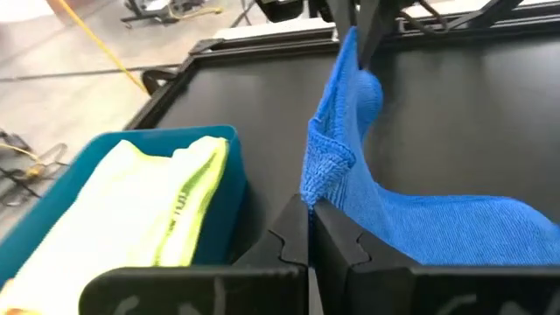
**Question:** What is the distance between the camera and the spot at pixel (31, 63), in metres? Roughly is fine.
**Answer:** About 3.68 metres

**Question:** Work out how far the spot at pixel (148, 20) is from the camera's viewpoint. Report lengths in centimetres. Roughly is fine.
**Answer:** About 398 centimetres

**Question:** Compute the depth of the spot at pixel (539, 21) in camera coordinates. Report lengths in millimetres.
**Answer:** About 410 millimetres

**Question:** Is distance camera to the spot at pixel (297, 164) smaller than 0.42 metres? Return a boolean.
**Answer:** True

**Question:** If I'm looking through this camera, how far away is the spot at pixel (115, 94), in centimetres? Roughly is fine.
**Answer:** About 260 centimetres

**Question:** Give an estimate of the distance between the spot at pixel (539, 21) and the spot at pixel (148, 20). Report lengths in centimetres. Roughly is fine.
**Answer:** About 460 centimetres

